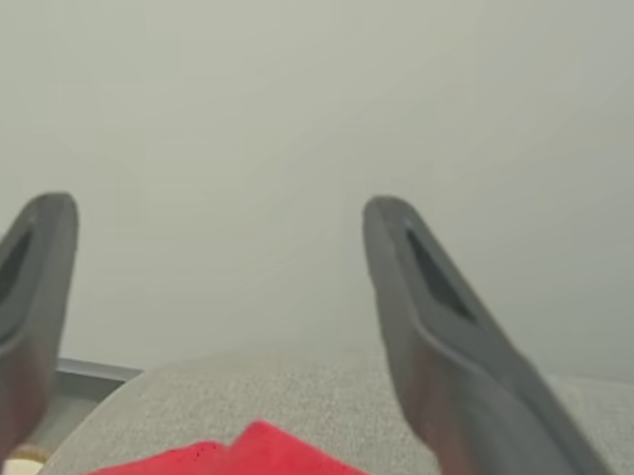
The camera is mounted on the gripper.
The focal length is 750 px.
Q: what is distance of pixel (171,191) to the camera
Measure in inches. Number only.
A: 27.4
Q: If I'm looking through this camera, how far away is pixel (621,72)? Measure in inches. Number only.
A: 21.1
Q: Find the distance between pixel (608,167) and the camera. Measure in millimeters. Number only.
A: 574
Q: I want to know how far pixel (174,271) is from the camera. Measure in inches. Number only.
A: 29.4
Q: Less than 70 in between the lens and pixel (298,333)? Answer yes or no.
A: Yes
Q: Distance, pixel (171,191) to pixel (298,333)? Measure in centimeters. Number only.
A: 18.4
